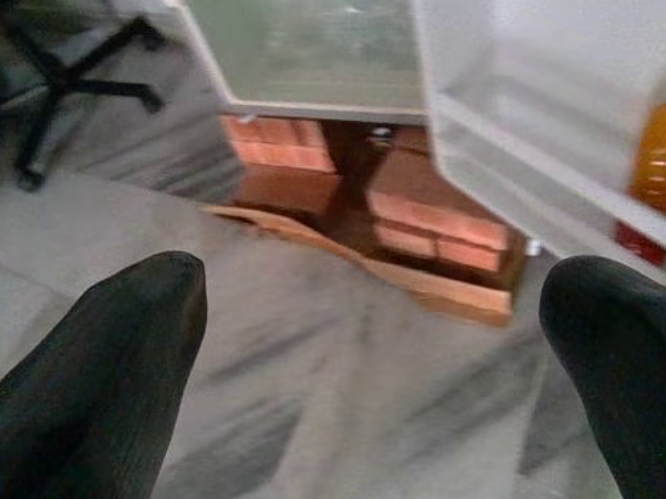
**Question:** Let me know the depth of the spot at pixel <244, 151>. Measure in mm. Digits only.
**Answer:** 1048

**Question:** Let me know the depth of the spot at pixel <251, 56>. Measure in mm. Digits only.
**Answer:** 912

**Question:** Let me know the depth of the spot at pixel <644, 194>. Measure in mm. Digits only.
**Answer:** 428

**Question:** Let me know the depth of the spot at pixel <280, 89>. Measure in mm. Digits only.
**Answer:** 898

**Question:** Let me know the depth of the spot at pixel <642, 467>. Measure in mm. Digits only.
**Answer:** 73

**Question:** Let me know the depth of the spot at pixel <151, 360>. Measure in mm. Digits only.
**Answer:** 77

